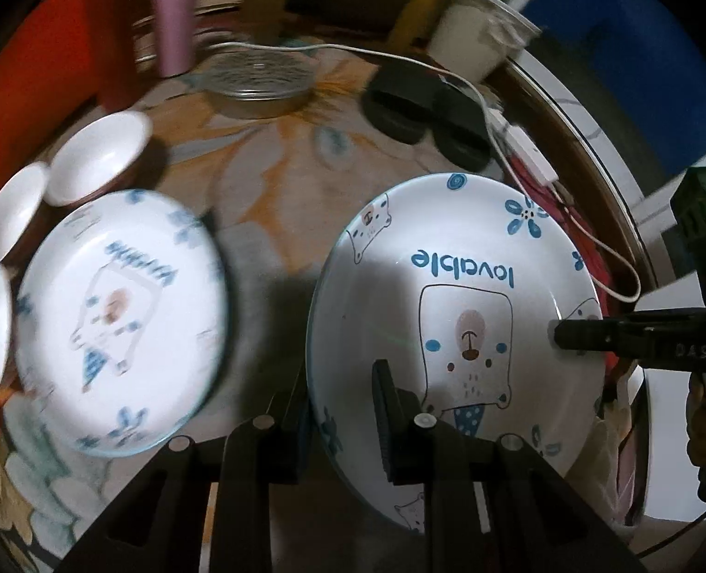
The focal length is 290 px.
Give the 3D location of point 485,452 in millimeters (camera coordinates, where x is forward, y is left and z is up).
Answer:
(65, -38, -47)

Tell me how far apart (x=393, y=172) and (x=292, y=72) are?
177 millimetres

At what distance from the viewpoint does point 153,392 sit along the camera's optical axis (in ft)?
0.48

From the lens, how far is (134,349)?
0.15 meters

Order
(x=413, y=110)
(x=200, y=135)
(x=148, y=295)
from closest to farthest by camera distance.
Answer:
1. (x=148, y=295)
2. (x=200, y=135)
3. (x=413, y=110)

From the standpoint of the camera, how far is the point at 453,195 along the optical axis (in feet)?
0.45

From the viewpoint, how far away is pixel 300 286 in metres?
0.22

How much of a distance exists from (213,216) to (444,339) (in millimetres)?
199

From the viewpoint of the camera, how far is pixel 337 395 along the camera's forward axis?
0.10 meters

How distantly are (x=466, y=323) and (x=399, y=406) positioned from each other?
7.8cm

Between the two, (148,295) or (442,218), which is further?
(148,295)

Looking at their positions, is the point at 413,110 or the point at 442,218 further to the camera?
the point at 413,110

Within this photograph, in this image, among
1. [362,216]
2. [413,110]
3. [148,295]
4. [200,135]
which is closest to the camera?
[362,216]

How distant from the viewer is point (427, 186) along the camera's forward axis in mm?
129

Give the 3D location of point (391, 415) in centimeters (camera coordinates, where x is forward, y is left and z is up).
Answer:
(8.0, -1.2, -3.9)

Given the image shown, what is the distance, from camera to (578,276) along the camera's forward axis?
0.460 feet

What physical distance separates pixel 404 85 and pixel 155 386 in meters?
0.42

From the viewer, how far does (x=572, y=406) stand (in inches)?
5.15

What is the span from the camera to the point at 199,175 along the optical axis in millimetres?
221

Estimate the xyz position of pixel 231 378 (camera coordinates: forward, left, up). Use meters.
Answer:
(0.178, 0.084, -0.063)

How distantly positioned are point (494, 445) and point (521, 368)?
0.10 m

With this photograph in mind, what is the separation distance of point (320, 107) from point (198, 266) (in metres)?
0.25

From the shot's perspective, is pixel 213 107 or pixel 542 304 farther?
pixel 213 107
